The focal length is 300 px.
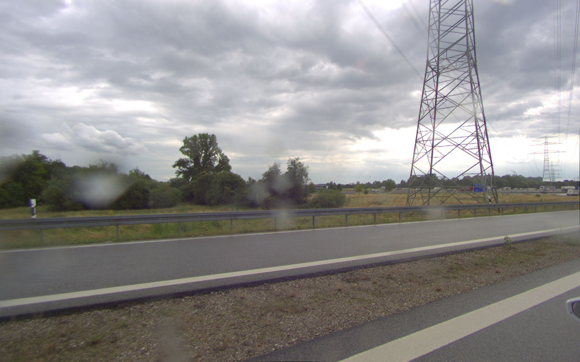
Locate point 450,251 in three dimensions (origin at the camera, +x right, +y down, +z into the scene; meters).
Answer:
(3.81, 1.58, 7.15)

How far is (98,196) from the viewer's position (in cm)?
6035

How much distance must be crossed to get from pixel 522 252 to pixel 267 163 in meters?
55.5

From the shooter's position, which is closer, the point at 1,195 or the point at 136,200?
the point at 136,200

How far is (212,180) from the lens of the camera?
72296mm

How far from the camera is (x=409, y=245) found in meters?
7.58

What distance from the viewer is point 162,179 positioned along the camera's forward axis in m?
70.2

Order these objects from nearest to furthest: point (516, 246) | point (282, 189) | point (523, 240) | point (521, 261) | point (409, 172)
point (521, 261) → point (516, 246) → point (523, 240) → point (409, 172) → point (282, 189)

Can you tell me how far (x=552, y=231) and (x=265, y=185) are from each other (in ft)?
176

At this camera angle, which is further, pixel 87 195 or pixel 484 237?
pixel 87 195

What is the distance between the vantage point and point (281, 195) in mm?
57824

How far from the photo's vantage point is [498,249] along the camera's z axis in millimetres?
7649

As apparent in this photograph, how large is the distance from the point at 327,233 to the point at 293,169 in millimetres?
49349

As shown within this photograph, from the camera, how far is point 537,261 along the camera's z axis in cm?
626

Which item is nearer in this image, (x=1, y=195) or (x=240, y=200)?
(x=240, y=200)

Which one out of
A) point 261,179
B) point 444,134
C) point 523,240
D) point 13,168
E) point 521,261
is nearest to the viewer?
point 521,261

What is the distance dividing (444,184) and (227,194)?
4493 cm

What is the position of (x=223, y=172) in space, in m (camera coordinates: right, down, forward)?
(-16.13, -2.51, 70.42)

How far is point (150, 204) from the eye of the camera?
61249 mm

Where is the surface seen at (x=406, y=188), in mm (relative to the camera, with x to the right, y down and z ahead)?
(16743, 827, 43463)

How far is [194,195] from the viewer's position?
2954 inches

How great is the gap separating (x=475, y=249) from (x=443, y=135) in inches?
1490

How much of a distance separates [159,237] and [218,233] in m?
1.87
